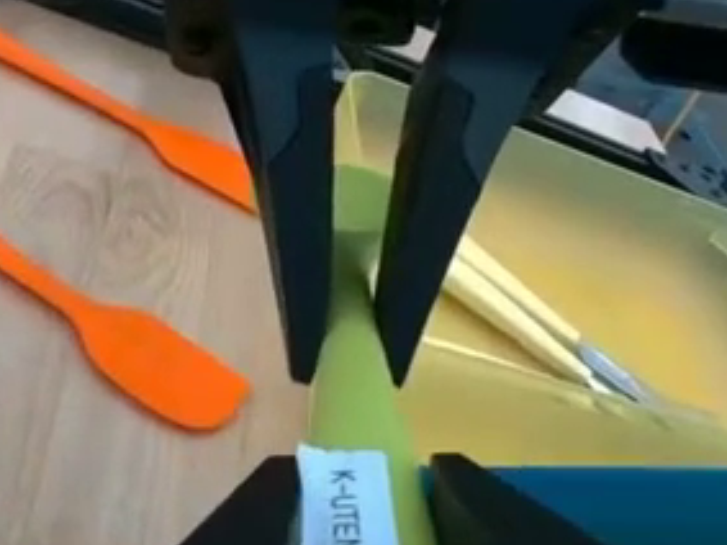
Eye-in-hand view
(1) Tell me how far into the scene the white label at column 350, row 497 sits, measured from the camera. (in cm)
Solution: 9 cm.
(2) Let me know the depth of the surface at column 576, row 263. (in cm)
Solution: 50 cm.
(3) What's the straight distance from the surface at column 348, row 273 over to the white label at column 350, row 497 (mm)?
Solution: 68 mm.
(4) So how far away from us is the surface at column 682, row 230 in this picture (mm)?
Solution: 500 mm.
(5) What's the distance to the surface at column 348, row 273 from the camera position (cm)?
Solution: 16 cm.
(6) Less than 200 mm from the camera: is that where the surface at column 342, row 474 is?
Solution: Yes.
